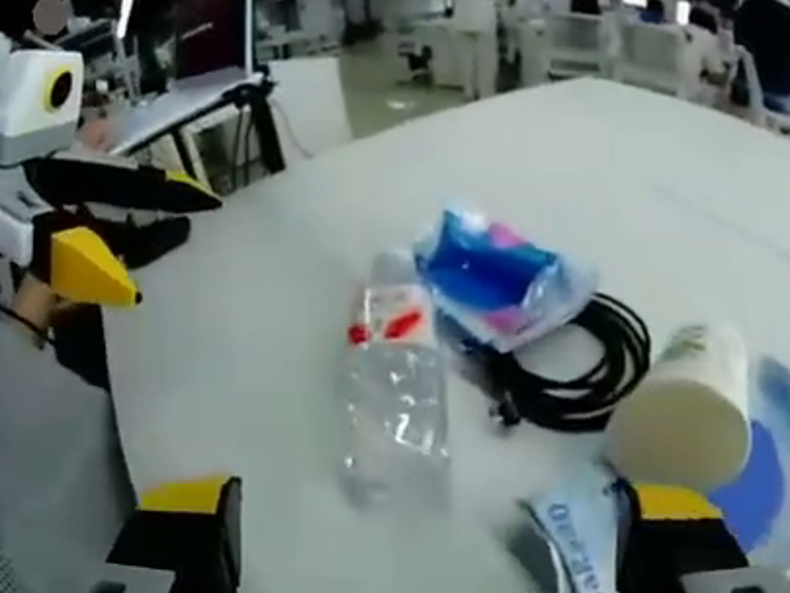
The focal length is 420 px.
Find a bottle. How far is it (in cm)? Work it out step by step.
Location: (395, 364)
Endpoints: (346, 378), (444, 380)
Span in pixels = √((444 - 346)² + (380 - 378)²) = 98 px
Actual span ≈ 5.0 cm
Depth = focal length × actual span / span in pixels = 420 × 5.0 / 98 = 21.4 cm
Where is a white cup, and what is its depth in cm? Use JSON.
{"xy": [681, 427], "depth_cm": 14.6}
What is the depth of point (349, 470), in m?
0.217
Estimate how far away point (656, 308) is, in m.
0.282
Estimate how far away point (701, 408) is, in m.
0.138
